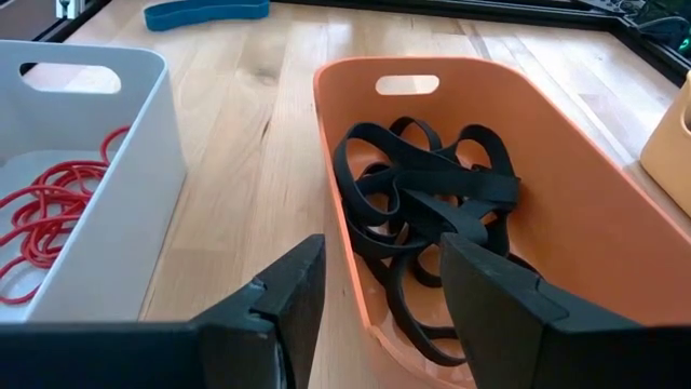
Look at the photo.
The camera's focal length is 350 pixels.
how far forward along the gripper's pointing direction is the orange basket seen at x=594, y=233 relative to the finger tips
approximately 7.7cm

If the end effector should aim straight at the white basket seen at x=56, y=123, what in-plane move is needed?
left 20.9cm; up 1.6cm

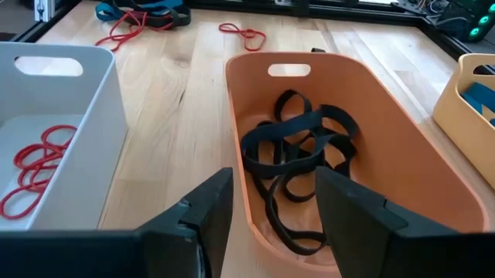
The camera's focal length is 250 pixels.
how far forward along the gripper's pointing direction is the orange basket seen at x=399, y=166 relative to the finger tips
approximately 9.3cm

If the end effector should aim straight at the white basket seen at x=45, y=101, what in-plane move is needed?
left 22.0cm; up 0.1cm

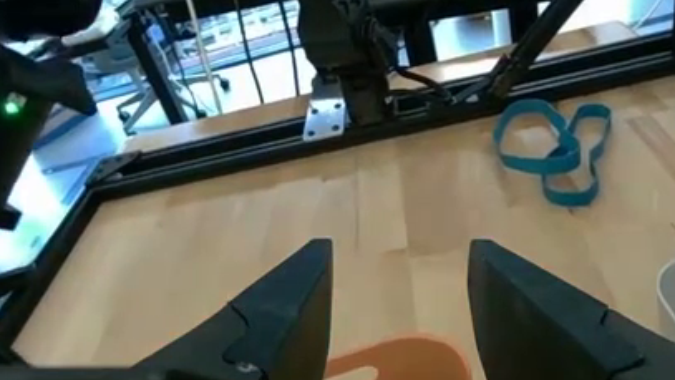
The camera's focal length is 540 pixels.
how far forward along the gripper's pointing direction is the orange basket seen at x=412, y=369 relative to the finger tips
approximately 14.6cm

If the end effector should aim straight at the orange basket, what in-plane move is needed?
right 2.0cm; down 15.2cm

